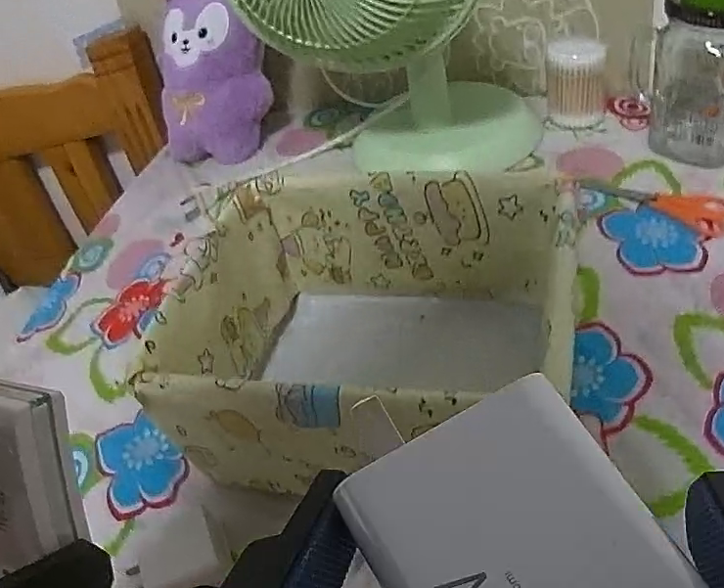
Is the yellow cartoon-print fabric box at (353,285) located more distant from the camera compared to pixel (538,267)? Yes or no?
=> Yes.
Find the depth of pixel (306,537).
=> 9.4 cm.
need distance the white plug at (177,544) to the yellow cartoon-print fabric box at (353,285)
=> 19.7 cm.
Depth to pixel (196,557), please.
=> 27.9 cm.
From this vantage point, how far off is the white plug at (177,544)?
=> 28.6 cm.
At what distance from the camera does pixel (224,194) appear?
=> 57.2 cm.
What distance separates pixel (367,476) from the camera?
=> 10.3 cm.
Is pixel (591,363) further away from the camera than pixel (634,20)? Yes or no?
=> No.
